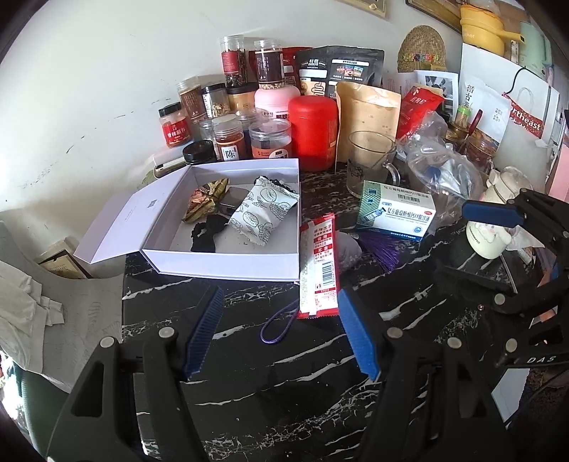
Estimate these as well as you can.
Q: Suppose the planner flips the frame vertically. Which side, left or right, holds the blue-and-white medicine carton @ x=395, y=211?
A: right
Q: Drawing a vertical divider line midway between the red canister and the gold-wrapped sweet, which side of it is the red canister on, right or left?
A: right
Q: Is the horizontal gap from the blue-and-white medicine carton @ x=395, y=211 to the right edge bigger than half the image width?
A: no
Q: Assuming identical actual sizes, which would cover more pixels: the red-and-white sachet @ x=317, y=265 or the red canister?
A: the red-and-white sachet
